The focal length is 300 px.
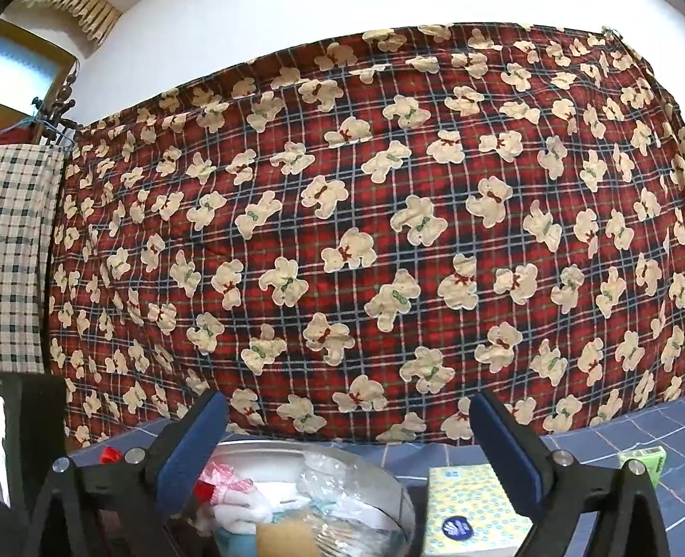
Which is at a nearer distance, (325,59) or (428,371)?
(428,371)

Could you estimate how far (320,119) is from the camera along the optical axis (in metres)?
0.466

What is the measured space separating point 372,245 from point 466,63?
397 millimetres

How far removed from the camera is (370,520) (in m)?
0.225

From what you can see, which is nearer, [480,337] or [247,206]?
[480,337]

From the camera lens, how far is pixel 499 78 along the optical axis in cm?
41.9

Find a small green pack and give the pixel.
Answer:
(655, 465)

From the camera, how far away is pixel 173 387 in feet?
1.657

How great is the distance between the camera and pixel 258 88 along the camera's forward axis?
1.667 feet

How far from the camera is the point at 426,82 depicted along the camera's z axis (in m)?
0.434

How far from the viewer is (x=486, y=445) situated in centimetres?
8.4

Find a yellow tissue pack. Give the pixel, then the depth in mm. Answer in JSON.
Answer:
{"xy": [471, 517], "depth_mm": 161}

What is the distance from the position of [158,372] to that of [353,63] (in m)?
0.712

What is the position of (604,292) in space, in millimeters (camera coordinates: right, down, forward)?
(429, 11, 359)

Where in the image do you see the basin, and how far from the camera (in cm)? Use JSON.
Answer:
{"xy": [405, 498], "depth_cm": 19.9}

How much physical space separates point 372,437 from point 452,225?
0.333 m

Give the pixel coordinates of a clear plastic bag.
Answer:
(329, 483)

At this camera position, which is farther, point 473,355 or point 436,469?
point 473,355

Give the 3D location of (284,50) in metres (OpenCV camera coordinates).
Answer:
(-0.112, -0.441, 0.451)

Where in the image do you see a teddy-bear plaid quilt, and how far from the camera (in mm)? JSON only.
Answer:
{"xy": [393, 237], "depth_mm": 408}

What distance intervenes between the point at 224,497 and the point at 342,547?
106 millimetres

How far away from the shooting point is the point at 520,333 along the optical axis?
378 millimetres

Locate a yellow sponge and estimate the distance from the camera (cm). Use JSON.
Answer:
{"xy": [290, 552], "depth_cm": 13.2}
